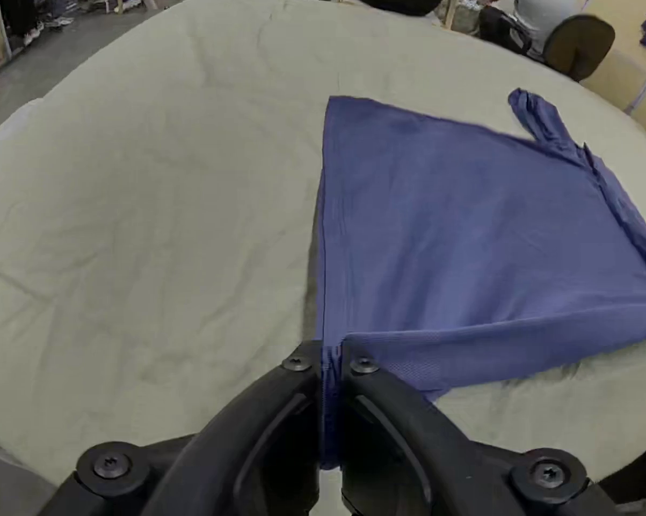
- Which is nearer to us in this shot, the spot at pixel x=493, y=88 or the spot at pixel x=165, y=108?
- The spot at pixel x=165, y=108.
- Determine the distance from the spot at pixel x=493, y=88 to the spot at pixel x=164, y=339.
- 69.7 centimetres.
- How much more distant from the viewpoint is the spot at pixel x=155, y=52 than the spot at pixel x=164, y=339?
- 20.3 centimetres.
- So which is further, the spot at pixel x=183, y=33 or the spot at pixel x=93, y=38?
- The spot at pixel x=93, y=38.
- Can you tell how far the spot at pixel x=105, y=26 is from the camera?
- 162.8 centimetres.
- Estimate how far the spot at pixel x=183, y=33 lies from the spot at pixel x=155, y=52 in the physical scene.
- 10.2 centimetres.
